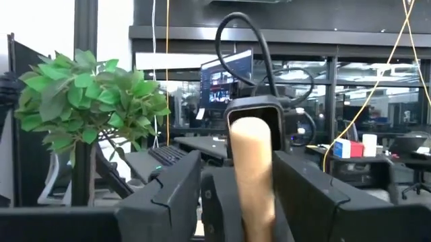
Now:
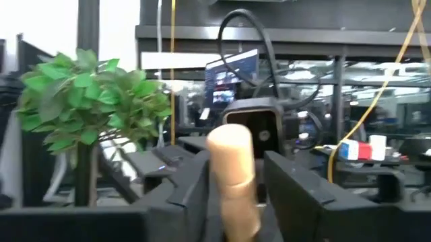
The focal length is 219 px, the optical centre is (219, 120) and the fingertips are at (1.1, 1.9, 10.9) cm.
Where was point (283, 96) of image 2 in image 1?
[279, 95]
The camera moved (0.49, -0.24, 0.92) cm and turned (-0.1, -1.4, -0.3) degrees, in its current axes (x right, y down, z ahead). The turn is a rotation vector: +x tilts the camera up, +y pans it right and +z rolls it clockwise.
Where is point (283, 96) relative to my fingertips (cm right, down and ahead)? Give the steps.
Match in image 1: (279, 95)
Lens distortion: small
Without the rotation = (279, 95) rotated by (0.1, 1.4, 0.3) degrees = (285, 95)
Parallax in x = 285 - 283 = 2 px, too small to triangulate
Depth ≈ 18.3 cm
Right of the camera = (x - centre x) · depth / focal length = (283 - 219) · 18.3 / 219 = 5.3 cm
Down from the camera = (y - centre y) · depth / focal length = (96 - 120) · 18.3 / 219 = -2.0 cm
Offset = (right, down, depth) - fingertips = (5.3, -2.0, 18.3) - (1.1, 1.9, 10.9) = (4.2, -3.9, 7.4) cm
Would closing now pinch that exact spot? no
